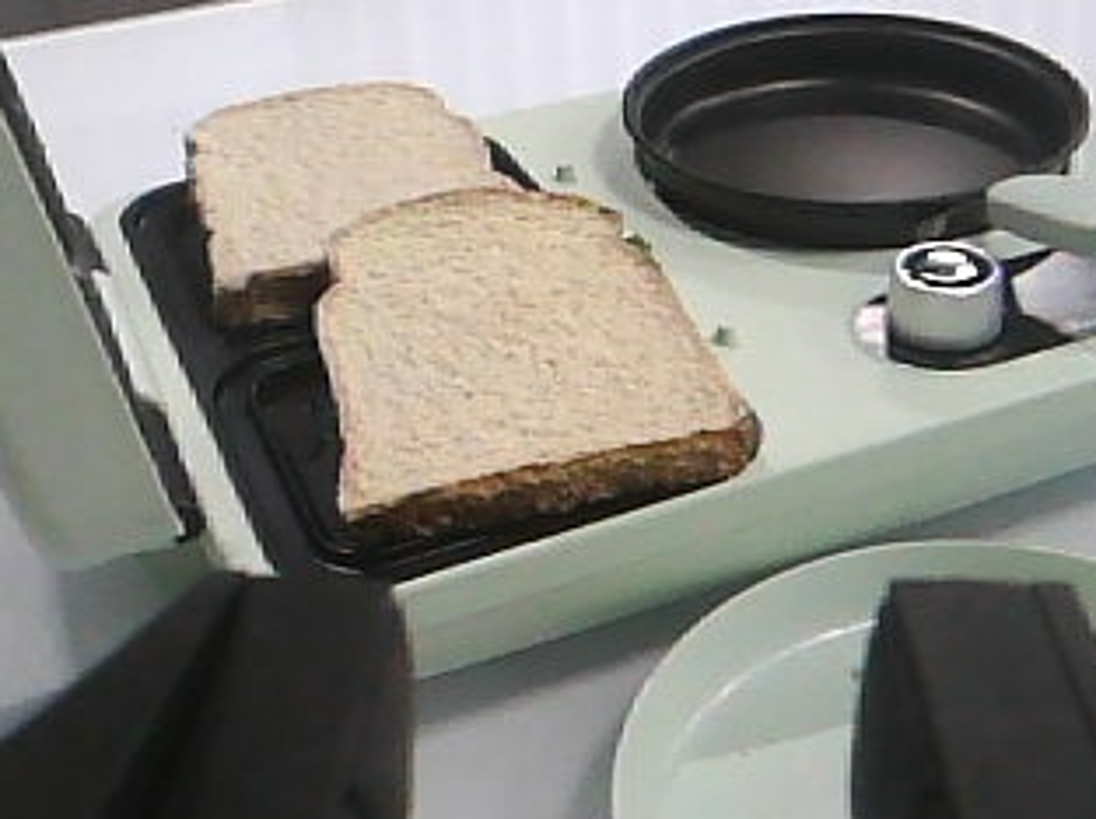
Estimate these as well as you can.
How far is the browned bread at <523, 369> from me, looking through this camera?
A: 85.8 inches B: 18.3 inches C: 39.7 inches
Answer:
B
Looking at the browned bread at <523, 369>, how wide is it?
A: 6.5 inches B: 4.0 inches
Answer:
B
